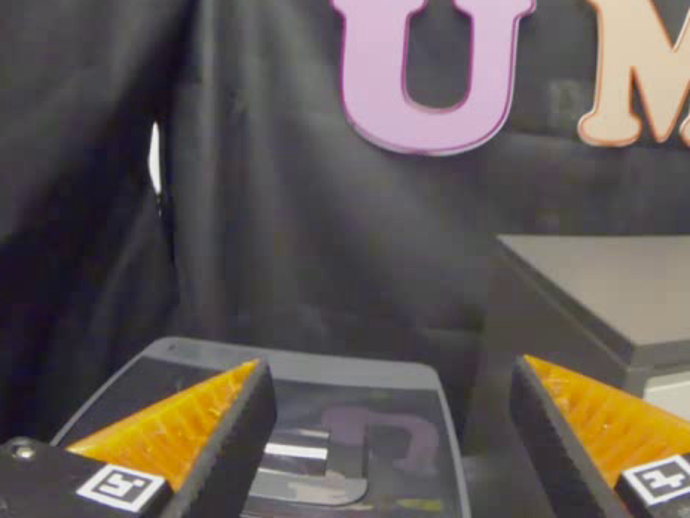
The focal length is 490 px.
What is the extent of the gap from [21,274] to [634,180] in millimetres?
861

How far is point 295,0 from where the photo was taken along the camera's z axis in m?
0.677

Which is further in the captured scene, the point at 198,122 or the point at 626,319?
the point at 198,122

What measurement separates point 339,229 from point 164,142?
32.0cm

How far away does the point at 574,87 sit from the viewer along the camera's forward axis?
0.626m

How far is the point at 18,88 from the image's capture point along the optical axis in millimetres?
378

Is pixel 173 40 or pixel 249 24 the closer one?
pixel 173 40

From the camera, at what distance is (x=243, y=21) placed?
0.680 metres

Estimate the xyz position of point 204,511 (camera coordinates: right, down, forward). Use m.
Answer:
(-0.031, 0.064, 0.089)

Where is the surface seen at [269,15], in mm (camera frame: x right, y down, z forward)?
(-134, -441, 690)

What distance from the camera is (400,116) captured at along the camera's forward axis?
0.708 m

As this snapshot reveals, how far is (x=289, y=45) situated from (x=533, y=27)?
387 mm

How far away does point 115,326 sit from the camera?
0.651 meters

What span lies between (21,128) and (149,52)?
232mm

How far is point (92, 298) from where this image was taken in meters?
0.624

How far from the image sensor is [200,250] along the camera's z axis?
71.7 centimetres

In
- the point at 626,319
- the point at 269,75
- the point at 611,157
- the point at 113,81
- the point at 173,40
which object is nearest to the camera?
the point at 626,319
